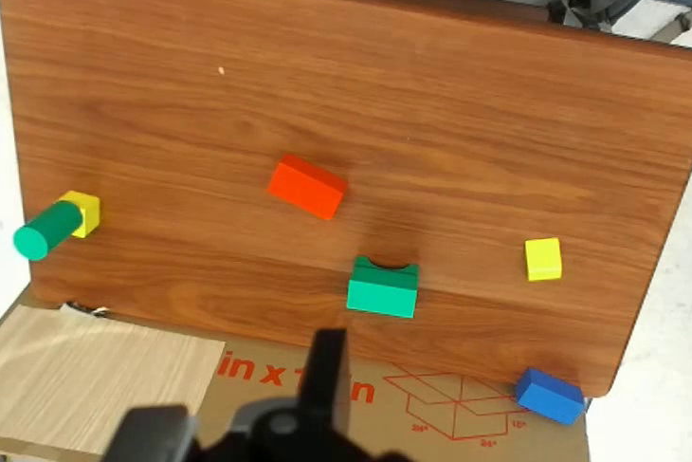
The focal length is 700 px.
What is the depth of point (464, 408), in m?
0.673
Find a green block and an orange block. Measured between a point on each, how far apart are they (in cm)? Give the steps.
Green block: pixel (382, 289), depth ≈ 59.9 cm
Orange block: pixel (306, 185), depth ≈ 59.7 cm
Gap in the image plane ≈ 11.1 cm
Depth gap = 59.9 - 59.7 = 0.2 cm
Total distance = √(gap in the image plane² + depth gap²) = √(11.1² + 0.2²) = 11.1 cm
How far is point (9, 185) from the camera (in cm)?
147.1
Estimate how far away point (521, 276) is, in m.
0.647
